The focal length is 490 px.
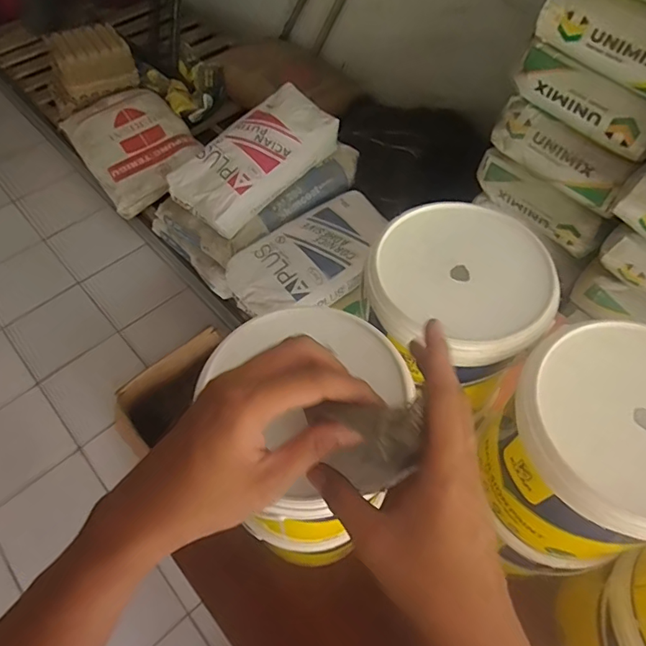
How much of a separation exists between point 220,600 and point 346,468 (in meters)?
0.53

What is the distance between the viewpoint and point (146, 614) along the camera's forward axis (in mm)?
1226

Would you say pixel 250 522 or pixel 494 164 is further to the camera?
pixel 494 164

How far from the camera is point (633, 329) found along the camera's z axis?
0.44m

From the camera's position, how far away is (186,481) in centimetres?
25.1

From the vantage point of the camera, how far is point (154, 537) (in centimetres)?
25.4

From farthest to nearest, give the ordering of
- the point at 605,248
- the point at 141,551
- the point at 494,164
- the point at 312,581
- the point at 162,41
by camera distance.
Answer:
the point at 162,41 > the point at 494,164 > the point at 605,248 > the point at 312,581 > the point at 141,551

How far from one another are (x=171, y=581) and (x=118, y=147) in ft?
5.18

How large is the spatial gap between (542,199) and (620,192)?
19.0cm

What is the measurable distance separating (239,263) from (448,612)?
1263 mm

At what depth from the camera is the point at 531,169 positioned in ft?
3.79

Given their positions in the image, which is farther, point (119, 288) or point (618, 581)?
point (119, 288)

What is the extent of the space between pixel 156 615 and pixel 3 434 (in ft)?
2.41

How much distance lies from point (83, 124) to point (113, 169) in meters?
0.35

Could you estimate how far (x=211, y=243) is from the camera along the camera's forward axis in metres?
1.48

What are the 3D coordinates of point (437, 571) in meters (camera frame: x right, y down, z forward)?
(0.060, 0.130, 0.256)

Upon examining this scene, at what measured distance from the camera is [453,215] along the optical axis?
1.652ft

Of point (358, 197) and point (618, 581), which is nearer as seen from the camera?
point (618, 581)

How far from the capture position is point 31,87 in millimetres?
2339

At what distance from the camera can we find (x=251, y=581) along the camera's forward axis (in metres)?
0.74

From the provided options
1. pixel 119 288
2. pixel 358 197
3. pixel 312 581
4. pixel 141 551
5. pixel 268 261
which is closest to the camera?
pixel 141 551

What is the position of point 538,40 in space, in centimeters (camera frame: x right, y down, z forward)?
(43.5, -57.1, 99.5)

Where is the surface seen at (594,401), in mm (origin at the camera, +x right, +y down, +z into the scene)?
(230, 66, 416)
